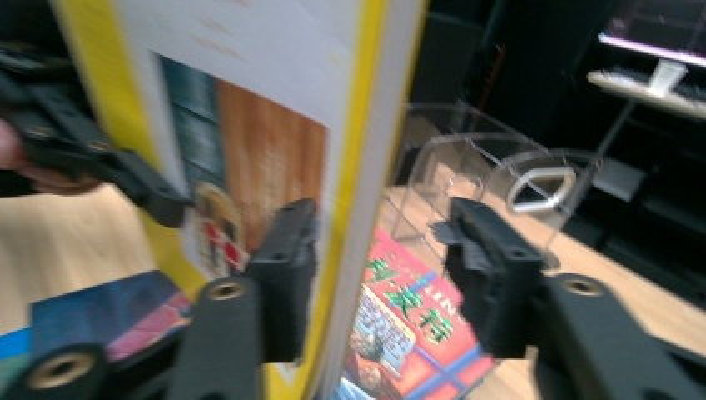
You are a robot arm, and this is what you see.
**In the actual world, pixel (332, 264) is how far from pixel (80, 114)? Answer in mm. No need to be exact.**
roughly 150 mm

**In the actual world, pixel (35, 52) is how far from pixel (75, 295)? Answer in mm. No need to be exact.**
roughly 134 mm

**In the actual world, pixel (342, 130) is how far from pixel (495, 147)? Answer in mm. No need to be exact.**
roughly 334 mm

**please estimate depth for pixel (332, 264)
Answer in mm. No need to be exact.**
It's 112 mm away.

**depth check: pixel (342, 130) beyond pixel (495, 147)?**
no

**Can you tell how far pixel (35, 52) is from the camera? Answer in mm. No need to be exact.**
Maybe 176 mm.

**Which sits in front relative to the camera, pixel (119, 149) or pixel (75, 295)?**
Pixel (119, 149), it seems.

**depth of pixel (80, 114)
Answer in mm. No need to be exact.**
Maybe 172 mm.

